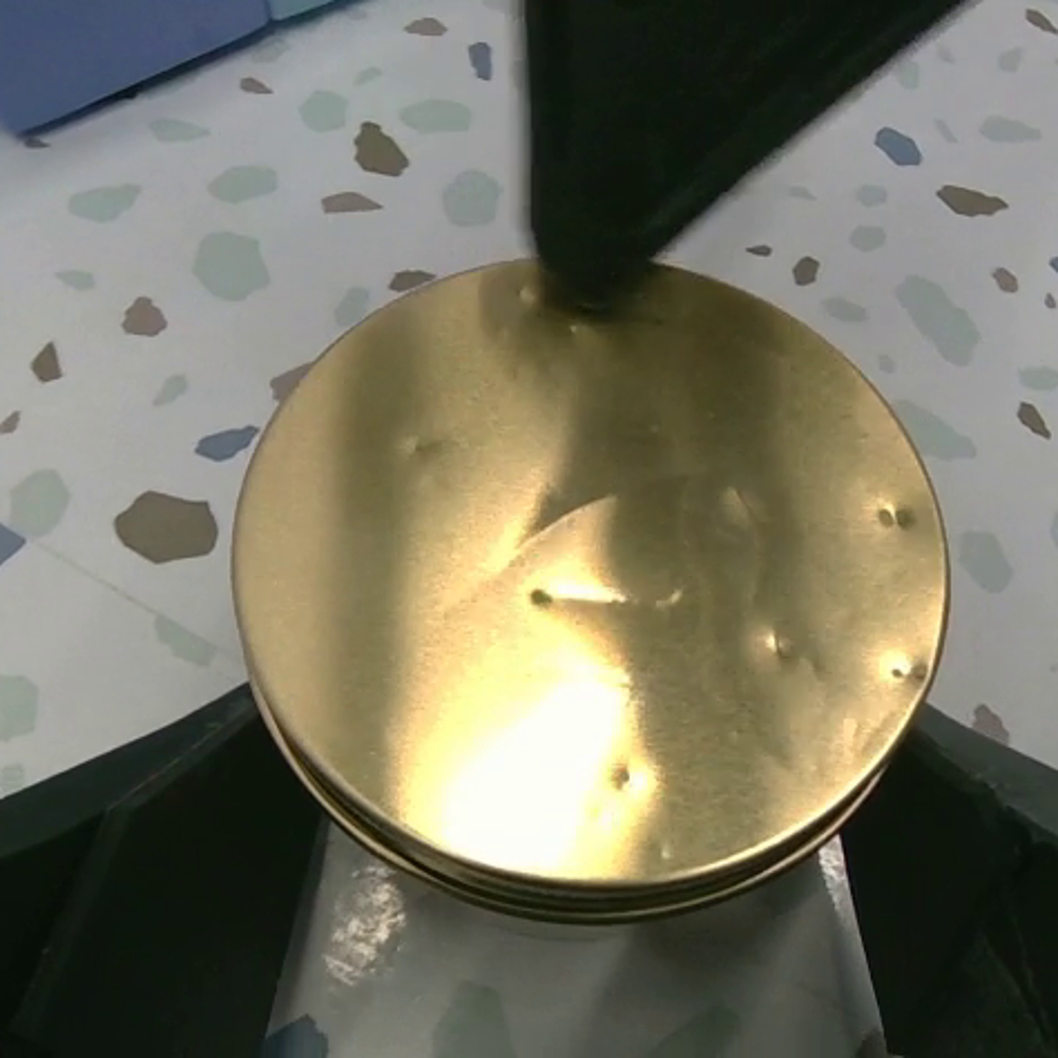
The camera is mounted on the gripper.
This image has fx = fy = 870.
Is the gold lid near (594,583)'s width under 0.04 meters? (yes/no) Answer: no
